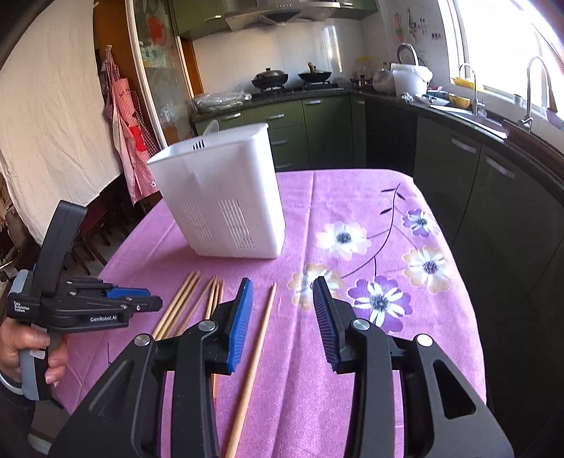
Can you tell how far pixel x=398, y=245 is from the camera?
25.7cm
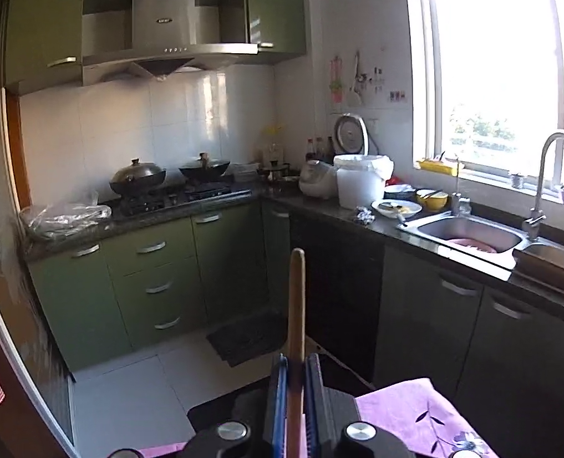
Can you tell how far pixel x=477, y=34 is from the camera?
122.8cm
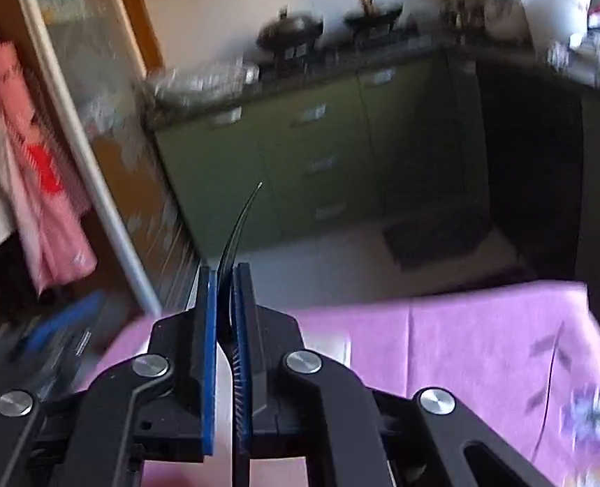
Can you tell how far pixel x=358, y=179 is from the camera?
184.3cm
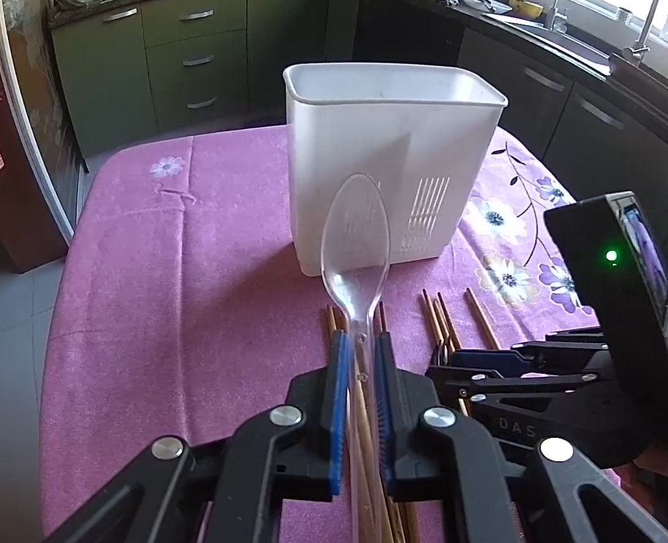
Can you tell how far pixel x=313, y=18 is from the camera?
151.1cm
